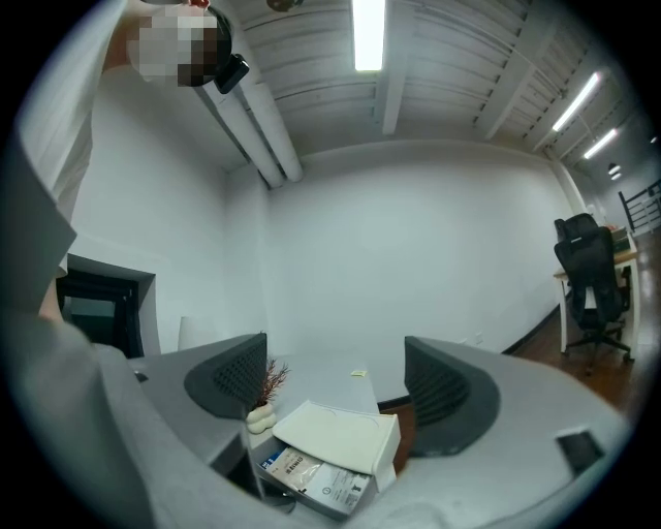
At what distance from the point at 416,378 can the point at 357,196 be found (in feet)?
4.921

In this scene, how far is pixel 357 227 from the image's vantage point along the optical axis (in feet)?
4.379

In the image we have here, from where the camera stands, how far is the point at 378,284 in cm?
122.1

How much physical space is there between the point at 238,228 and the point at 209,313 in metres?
0.745

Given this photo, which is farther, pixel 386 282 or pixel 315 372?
pixel 386 282

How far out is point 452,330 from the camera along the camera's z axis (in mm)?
1052

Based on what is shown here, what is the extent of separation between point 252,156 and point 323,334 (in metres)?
1.655

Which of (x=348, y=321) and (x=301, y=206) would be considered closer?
(x=348, y=321)

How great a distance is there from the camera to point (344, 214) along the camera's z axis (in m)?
1.375

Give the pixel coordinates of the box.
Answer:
[336,435]

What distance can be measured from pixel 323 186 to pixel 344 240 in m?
0.613

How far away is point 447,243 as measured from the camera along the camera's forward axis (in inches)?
47.06

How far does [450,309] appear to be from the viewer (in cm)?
108.9

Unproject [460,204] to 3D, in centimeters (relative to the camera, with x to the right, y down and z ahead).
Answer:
(127.7, -57.6, 123.9)

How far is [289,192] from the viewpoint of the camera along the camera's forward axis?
150.8 cm

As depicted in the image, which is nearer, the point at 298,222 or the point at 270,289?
the point at 270,289

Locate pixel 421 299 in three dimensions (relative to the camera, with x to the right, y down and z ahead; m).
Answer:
(0.732, 0.305, 1.146)

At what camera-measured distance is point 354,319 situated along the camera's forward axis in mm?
1195
